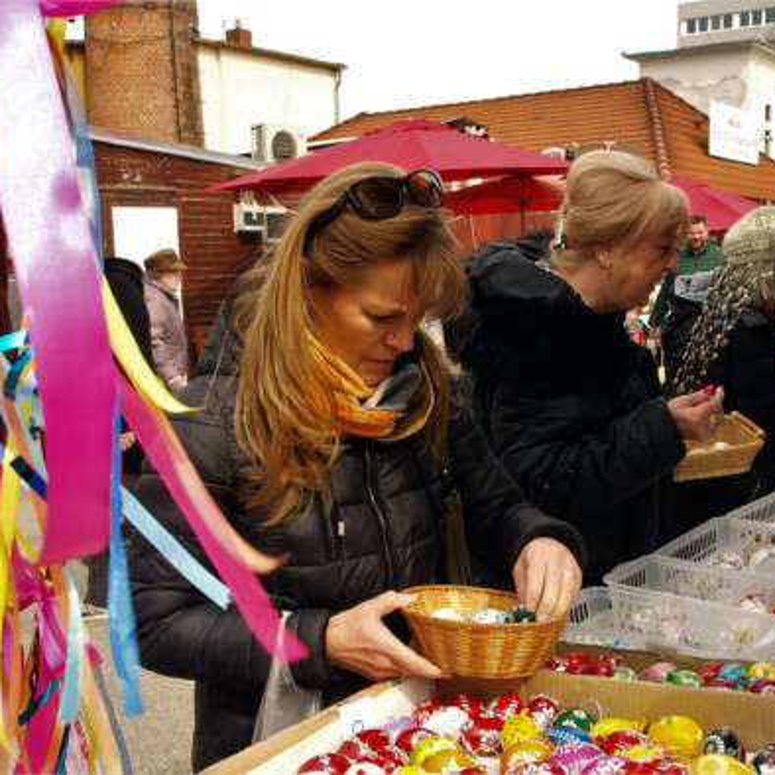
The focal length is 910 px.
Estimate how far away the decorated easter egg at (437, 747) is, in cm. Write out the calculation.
Edge pixels: (410, 761), (459, 744)
Actual size ≈ 8.0 cm
Size in pixels = √((459 - 410)² + (761 - 744)²) = 52 px
Distance from the camera = focal length × actual size / size in pixels = 910 × 8.0 / 52 = 140.0 cm
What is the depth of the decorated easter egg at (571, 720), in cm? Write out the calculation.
Edge pixels: (557, 716), (596, 722)
Actual size ≈ 6.6 cm
Size in pixels = √((596 - 557)² + (722 - 716)²) = 39 px
Distance from the camera = focal length × actual size / size in pixels = 910 × 6.6 / 39 = 154.0 cm
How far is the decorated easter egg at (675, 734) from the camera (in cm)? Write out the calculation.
Edge pixels: (651, 723), (702, 749)
Actual size ≈ 9.2 cm
Size in pixels = √((702 - 651)² + (749 - 723)²) = 57 px
Distance from the camera = focal length × actual size / size in pixels = 910 × 9.2 / 57 = 146.9 cm
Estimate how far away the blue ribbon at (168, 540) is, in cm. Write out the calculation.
Edge pixels: (120, 494), (230, 605)
Actual size ≈ 17.4 cm
Size in pixels = √((230 - 120)² + (605 - 494)²) = 156 px
Distance from the camera = focal length × actual size / size in pixels = 910 × 17.4 / 156 = 101.5 cm
